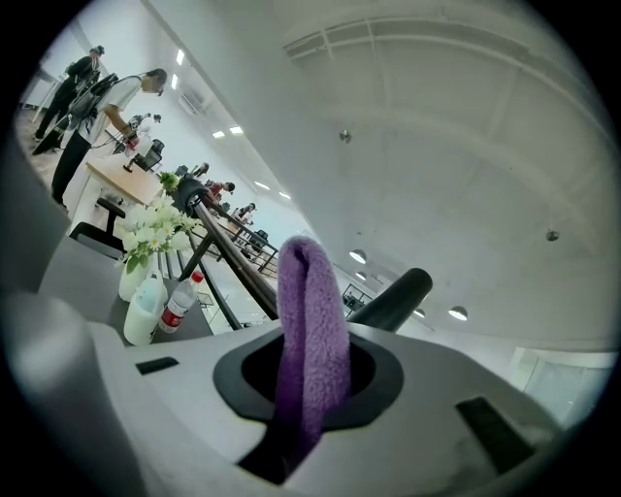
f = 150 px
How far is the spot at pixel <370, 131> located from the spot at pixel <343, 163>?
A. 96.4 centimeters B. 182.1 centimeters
A. 96.4 centimeters
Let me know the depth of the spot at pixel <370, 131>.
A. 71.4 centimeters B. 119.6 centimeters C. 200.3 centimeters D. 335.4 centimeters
C. 200.3 centimeters
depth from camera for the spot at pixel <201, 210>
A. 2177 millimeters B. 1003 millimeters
B. 1003 millimeters
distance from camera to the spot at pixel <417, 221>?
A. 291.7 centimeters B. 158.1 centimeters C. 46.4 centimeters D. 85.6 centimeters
A. 291.7 centimeters
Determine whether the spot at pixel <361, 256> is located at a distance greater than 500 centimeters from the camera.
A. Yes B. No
B. No
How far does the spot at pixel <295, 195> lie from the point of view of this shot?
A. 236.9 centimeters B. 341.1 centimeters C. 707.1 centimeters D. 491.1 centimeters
B. 341.1 centimeters
